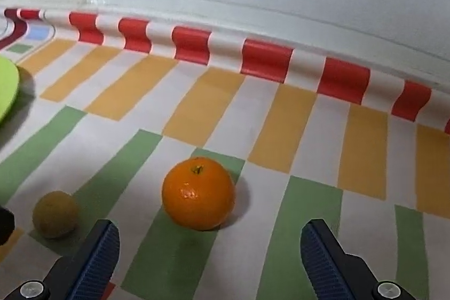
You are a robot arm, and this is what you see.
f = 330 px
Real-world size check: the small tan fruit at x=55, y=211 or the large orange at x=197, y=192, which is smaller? The small tan fruit.
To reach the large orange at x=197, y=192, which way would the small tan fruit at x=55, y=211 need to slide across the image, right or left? Right.
